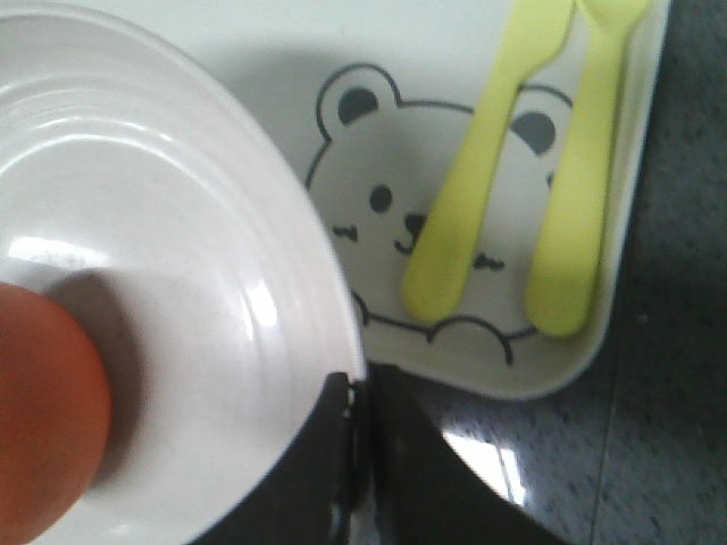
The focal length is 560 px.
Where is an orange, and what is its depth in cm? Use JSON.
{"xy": [53, 386], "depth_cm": 14.0}
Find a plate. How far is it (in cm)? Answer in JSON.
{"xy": [155, 212], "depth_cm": 14.7}
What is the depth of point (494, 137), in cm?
20.8
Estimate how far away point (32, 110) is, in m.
0.148
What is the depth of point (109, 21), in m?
0.125
